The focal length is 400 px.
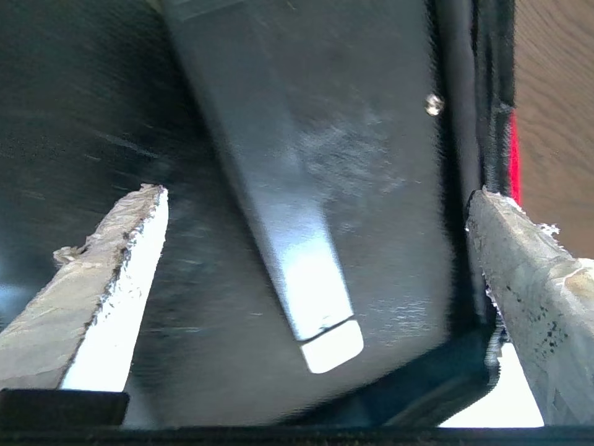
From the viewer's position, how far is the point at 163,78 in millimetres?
253

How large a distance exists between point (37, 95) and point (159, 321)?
18.3cm

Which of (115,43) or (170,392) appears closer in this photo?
(115,43)

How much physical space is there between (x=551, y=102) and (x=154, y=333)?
1.343ft

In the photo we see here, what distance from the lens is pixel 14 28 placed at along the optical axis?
0.22 meters

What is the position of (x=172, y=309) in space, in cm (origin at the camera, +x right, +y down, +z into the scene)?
(-10.1, 6.9, 31.4)

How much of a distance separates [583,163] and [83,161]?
0.47m

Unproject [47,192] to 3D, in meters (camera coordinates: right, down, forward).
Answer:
(-0.166, -0.020, 0.256)

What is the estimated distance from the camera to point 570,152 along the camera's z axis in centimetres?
40.6

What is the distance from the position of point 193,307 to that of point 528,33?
361mm

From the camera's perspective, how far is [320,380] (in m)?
0.40

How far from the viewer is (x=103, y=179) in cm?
26.4

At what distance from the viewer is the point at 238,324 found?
1.102ft

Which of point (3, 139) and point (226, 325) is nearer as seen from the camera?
point (3, 139)

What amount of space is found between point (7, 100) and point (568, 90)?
1.487ft

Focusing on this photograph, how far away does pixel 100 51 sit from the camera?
0.774 ft

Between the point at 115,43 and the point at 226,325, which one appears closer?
the point at 115,43

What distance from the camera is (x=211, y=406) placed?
364 millimetres

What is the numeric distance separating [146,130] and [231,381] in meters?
0.23

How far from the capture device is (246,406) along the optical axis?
0.38 meters

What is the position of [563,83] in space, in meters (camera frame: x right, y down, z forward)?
(0.244, -0.128, 0.369)
